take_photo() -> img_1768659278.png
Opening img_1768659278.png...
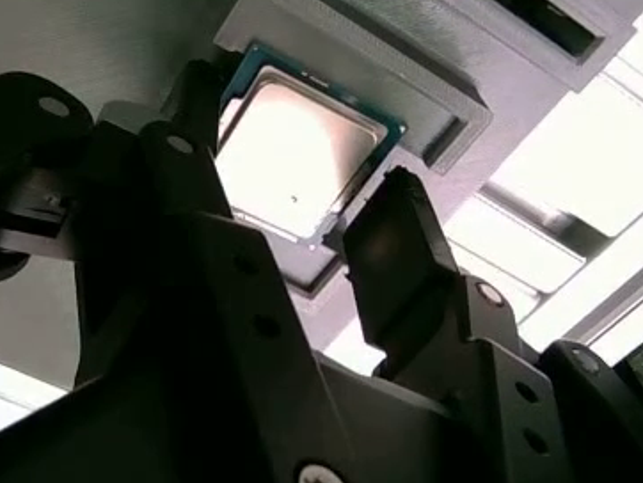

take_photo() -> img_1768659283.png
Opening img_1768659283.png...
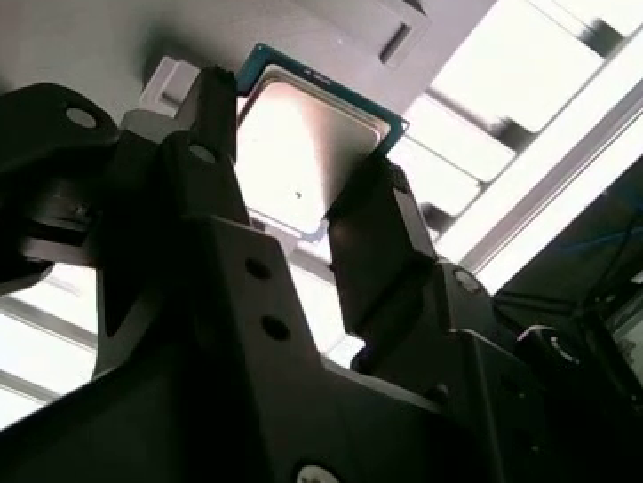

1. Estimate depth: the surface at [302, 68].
I'd estimate 14.1 centimetres.
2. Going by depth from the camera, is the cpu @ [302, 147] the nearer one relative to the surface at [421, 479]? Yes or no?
no
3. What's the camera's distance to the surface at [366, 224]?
That's 14.9 centimetres.
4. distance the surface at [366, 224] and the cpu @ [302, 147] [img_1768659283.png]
2.1 centimetres
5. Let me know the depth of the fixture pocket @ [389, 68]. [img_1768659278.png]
14.2 centimetres from the camera.
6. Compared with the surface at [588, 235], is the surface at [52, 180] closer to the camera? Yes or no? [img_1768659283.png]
yes
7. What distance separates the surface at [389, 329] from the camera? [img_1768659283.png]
Its depth is about 12.9 centimetres.
